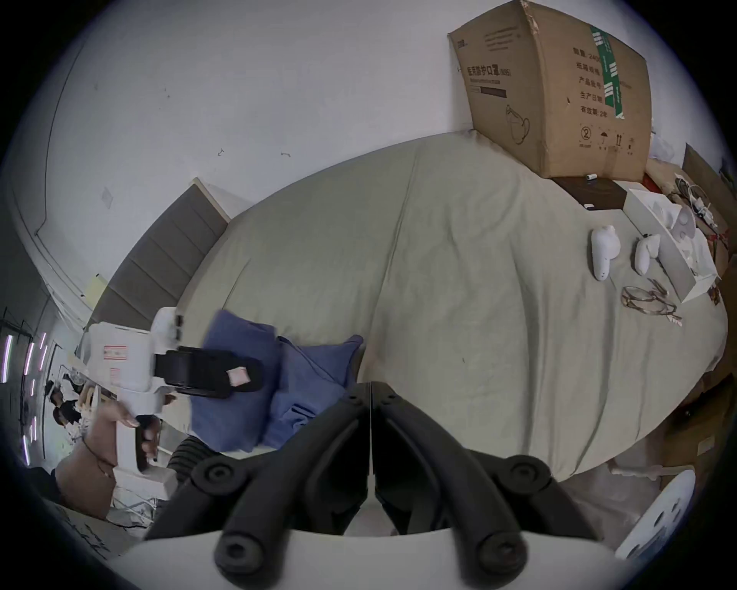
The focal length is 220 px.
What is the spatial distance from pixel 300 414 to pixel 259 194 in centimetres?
125.6

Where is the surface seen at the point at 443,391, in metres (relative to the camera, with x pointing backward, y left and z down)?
(-0.237, -0.091, 0.116)

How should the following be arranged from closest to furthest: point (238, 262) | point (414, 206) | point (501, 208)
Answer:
point (501, 208), point (414, 206), point (238, 262)

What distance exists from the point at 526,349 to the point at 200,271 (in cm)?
121.5

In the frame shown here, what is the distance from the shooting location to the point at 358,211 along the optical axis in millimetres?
554

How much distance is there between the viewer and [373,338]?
31.5 centimetres

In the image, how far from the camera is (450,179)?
0.505 meters

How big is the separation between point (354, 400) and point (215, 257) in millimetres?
1057

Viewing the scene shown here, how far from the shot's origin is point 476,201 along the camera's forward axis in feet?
1.379

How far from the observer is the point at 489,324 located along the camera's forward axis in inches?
10.36

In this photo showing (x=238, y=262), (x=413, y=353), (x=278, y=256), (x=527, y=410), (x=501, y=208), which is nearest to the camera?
(x=527, y=410)

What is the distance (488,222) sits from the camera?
37.0 centimetres

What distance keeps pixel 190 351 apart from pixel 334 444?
0.216m

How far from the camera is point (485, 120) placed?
0.603 m

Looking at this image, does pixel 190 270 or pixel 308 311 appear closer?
pixel 308 311

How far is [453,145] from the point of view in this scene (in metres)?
0.662

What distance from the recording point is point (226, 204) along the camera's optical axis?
111.9 cm

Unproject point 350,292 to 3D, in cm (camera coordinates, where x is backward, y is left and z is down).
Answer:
(-38.6, 3.2, -0.4)

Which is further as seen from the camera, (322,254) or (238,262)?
(238,262)

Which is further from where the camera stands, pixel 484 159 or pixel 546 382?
pixel 484 159

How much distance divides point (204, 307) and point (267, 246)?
11.88 inches

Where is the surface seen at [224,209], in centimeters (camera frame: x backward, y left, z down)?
(-114.7, 93.1, -55.3)

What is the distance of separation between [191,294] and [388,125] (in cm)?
115.6
